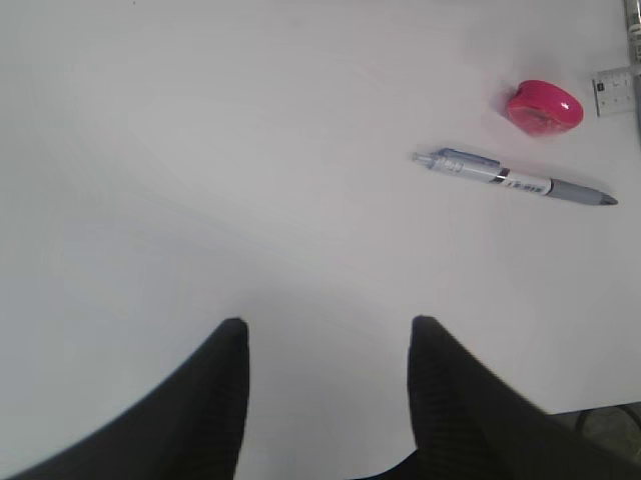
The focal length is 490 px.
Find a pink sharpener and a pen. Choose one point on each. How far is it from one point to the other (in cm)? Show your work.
Pink sharpener: at (544, 108), depth ~ 29.6 cm
Pen: at (514, 179), depth ~ 31.8 cm
Gap in the image plane ~ 4.2 cm
Depth gap = 31.8 - 29.6 = 2.2 cm
Total distance = sqrt(gap in the image plane**2 + depth gap**2) = sqrt(4.2**2 + 2.2**2) = 4.7 cm
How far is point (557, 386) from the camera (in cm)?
34.5
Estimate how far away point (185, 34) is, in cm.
28.1
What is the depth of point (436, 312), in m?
0.323
